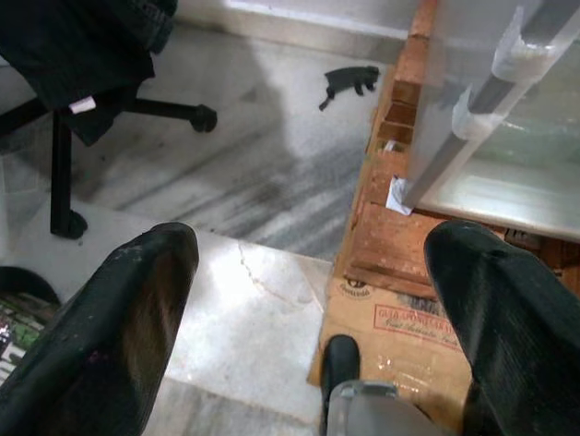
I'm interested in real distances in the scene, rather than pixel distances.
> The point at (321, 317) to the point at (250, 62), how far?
approx. 58.9 centimetres
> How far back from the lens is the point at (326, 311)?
approx. 69.4 centimetres
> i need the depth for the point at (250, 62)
approx. 86.6 centimetres
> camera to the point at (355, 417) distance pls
approx. 29.9 centimetres
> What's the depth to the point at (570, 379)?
approx. 5.6 centimetres
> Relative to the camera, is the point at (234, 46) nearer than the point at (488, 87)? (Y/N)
N
